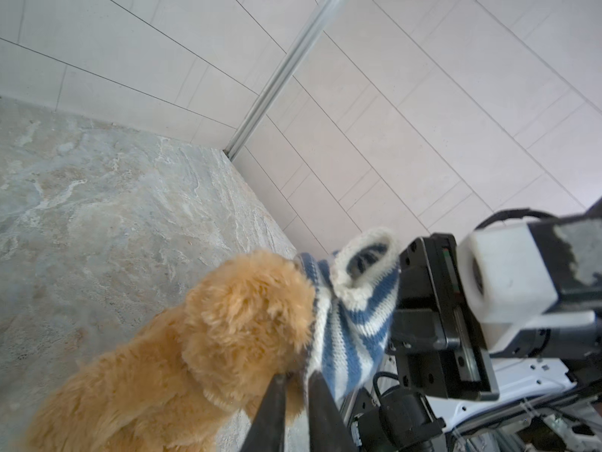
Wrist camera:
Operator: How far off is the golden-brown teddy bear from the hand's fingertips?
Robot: Roughly 11.0 centimeters.
